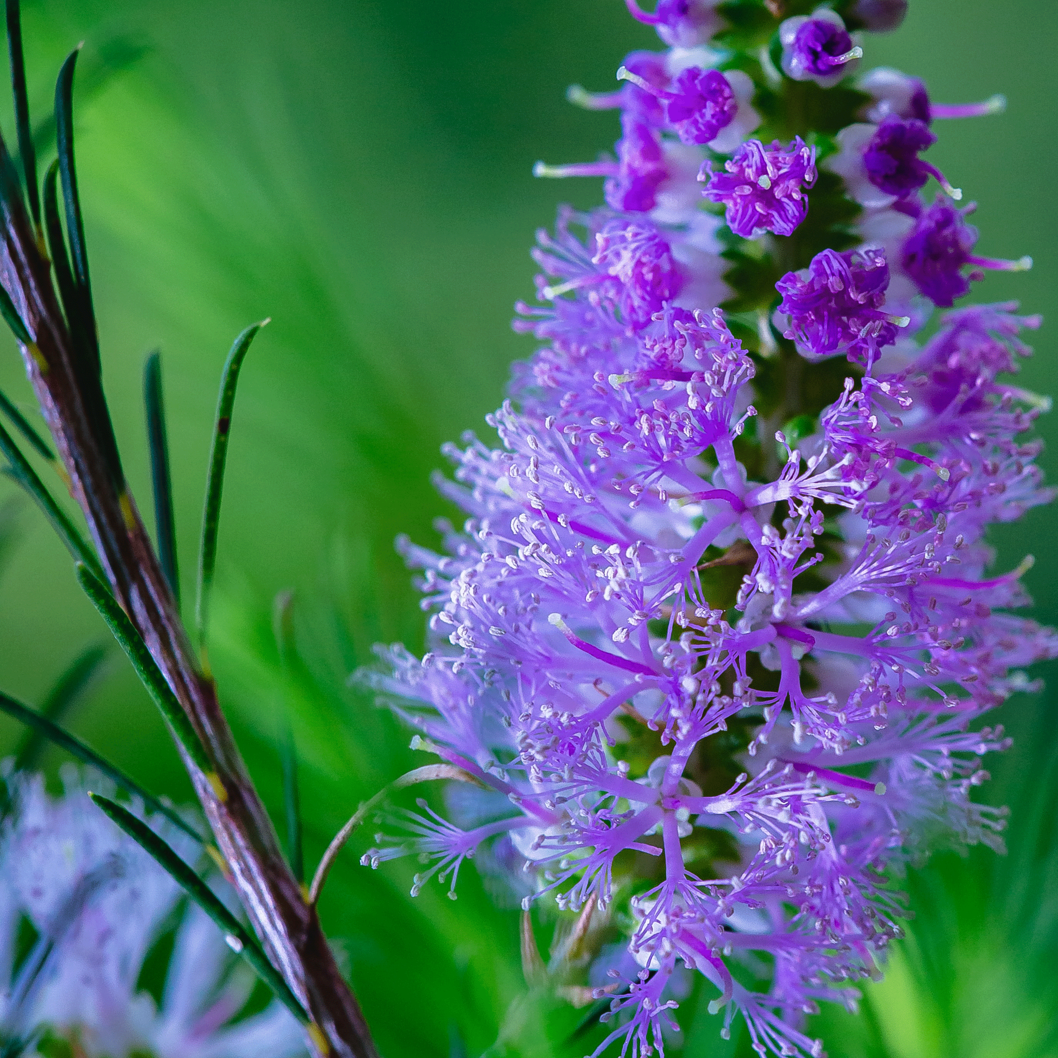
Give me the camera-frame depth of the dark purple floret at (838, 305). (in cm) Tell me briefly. Close to 10.3 centimetres.
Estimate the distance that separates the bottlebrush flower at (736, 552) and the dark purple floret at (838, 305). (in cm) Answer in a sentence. That's roughly 1.5 centimetres.
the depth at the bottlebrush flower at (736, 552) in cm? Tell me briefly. Maybe 10.9 centimetres.
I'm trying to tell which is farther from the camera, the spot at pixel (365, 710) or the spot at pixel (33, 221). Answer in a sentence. The spot at pixel (365, 710) lies farther out.
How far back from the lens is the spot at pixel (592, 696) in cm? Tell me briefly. Maybe 10.6 centimetres.
